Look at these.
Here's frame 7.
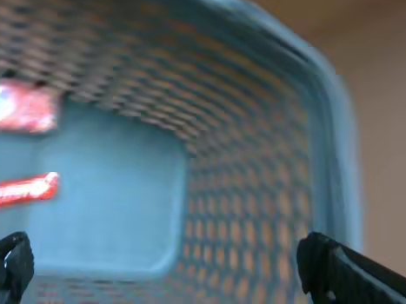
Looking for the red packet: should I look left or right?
Left
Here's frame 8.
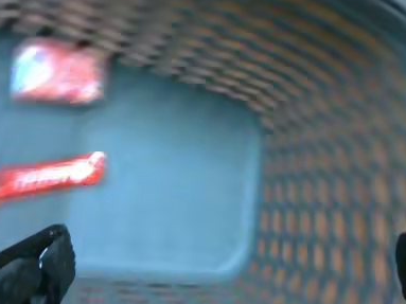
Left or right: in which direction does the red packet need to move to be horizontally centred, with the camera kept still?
Right
